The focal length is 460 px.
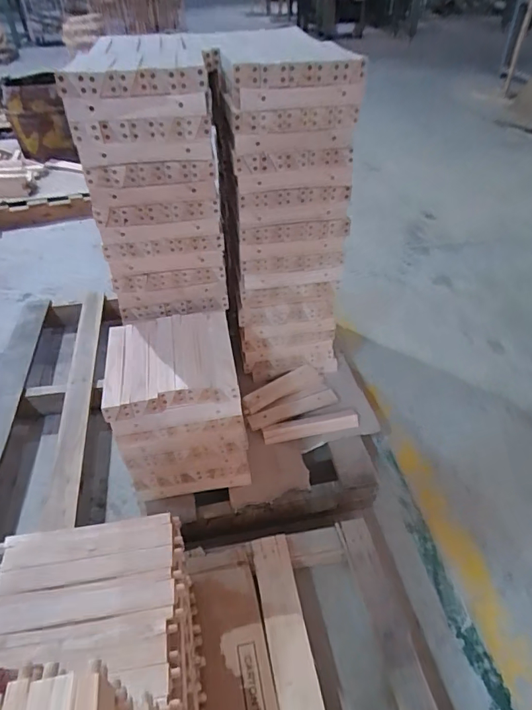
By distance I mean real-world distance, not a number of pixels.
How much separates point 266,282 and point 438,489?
67.5 centimetres

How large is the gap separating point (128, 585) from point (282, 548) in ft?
1.30

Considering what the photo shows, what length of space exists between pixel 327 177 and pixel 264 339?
45.0cm

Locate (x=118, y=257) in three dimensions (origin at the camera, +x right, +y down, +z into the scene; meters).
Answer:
(-0.334, -0.219, 1.035)

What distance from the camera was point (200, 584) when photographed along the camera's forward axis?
2.931ft

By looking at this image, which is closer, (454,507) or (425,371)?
(454,507)

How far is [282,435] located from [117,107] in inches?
31.54

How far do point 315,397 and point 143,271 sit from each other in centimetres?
54.5

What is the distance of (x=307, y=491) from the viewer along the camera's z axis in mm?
1059

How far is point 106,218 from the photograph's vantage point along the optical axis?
98.8 cm

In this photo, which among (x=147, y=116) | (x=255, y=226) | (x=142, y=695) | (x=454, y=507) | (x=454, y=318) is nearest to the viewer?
(x=142, y=695)

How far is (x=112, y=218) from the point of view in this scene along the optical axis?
0.99 m

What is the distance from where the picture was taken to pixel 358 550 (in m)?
0.94

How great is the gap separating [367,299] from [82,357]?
3.465 ft

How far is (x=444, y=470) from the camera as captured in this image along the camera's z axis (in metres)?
1.19

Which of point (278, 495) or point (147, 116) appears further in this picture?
point (278, 495)

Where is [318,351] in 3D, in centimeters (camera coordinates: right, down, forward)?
(14.8, -1.0, 129.3)

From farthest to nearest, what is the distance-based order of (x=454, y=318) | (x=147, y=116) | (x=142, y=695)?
1. (x=454, y=318)
2. (x=147, y=116)
3. (x=142, y=695)

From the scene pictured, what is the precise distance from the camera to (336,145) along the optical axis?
0.91 meters

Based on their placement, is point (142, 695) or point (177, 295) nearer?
point (142, 695)

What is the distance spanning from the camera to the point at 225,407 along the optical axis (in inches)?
35.65

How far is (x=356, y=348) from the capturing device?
148.6 cm

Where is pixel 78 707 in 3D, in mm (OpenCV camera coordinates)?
(-129, 242, 315)
